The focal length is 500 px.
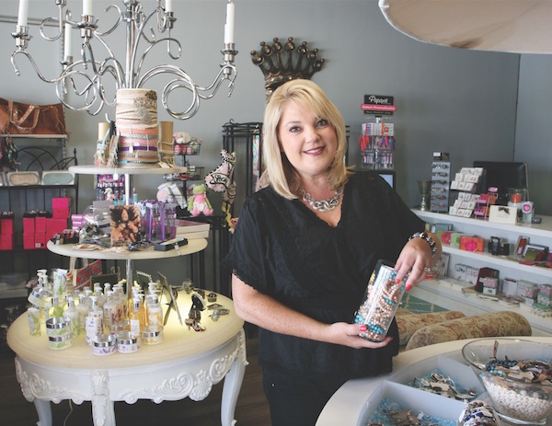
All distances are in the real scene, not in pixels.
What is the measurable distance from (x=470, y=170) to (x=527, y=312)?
1.61 metres

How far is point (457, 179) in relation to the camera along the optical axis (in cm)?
513

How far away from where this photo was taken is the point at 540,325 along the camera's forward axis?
3.90 meters

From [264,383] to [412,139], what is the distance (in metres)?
4.89

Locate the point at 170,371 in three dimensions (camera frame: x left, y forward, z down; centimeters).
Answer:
(45, 210, 67)

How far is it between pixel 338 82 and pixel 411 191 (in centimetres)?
163

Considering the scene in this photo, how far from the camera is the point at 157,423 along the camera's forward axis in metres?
2.91

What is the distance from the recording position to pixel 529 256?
4.26 meters

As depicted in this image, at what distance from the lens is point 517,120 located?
657cm

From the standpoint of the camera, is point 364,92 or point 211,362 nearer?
point 211,362

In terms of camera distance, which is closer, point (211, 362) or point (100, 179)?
point (211, 362)

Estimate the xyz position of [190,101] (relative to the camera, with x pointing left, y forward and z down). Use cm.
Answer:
(81, 471, -106)

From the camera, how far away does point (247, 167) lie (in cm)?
471

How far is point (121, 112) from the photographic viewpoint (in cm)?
207

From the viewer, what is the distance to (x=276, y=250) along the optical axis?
1.39 meters

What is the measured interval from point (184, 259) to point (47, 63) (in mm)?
2080

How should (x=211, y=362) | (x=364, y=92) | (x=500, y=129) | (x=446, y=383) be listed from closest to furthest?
1. (x=446, y=383)
2. (x=211, y=362)
3. (x=364, y=92)
4. (x=500, y=129)

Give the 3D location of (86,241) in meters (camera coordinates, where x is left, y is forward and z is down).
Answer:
(0.88, 2.29, 0.13)

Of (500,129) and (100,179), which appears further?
(500,129)

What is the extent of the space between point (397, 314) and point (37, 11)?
3.71 metres

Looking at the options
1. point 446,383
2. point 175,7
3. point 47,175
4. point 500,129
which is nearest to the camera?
point 446,383

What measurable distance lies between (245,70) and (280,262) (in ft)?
12.6

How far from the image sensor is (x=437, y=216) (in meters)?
5.07
